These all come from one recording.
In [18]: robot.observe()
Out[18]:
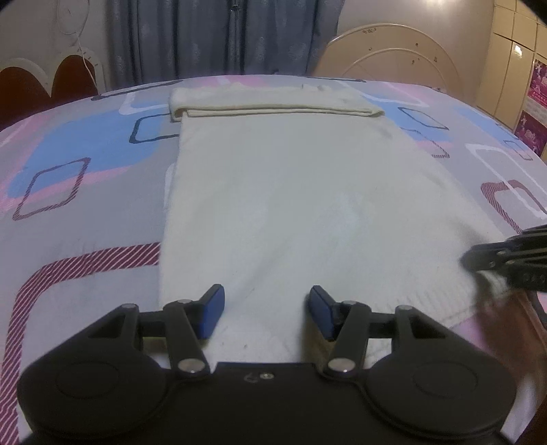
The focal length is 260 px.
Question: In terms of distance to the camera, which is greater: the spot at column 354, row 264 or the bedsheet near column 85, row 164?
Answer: the bedsheet near column 85, row 164

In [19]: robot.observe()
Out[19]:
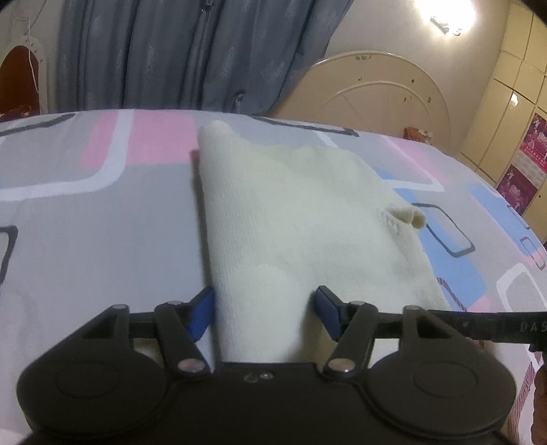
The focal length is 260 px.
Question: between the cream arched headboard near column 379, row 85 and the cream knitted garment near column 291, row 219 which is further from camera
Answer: the cream arched headboard

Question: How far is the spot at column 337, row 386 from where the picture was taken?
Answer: 5.2cm

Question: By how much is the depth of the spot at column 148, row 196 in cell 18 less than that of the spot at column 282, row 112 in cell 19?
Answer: 105.6cm

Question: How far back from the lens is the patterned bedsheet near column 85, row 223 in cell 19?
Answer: 16.4cm

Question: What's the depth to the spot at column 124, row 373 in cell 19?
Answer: 5.0cm

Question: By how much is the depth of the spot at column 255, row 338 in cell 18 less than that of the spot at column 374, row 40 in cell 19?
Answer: 96.0cm

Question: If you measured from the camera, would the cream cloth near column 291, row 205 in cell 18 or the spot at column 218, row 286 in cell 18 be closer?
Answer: the spot at column 218, row 286 in cell 18

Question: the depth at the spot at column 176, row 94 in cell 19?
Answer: 104.2cm

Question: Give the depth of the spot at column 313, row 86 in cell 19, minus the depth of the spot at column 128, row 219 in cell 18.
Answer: 102.6cm

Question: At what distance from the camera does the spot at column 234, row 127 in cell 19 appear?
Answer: 36.5cm

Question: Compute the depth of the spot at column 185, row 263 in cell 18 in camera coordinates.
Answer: 17.0cm

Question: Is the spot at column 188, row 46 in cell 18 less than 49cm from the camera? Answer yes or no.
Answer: no

